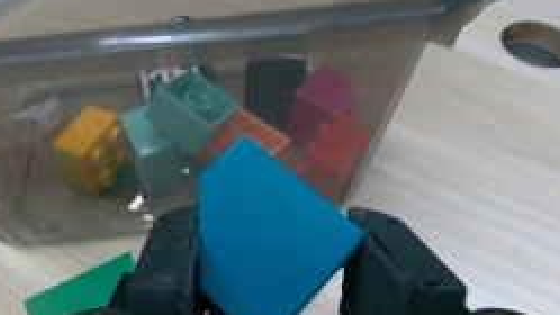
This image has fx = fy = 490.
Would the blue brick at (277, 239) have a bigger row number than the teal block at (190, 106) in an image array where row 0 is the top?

Yes.

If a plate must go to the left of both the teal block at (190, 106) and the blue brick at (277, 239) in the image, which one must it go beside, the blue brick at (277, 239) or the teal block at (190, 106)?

The teal block.

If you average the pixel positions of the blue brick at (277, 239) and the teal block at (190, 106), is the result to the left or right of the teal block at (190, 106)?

Right.

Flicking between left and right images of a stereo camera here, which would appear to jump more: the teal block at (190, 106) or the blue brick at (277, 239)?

The blue brick.

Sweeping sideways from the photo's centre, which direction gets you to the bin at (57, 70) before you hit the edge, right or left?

Left.

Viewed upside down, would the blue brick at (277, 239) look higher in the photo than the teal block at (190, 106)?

Yes.

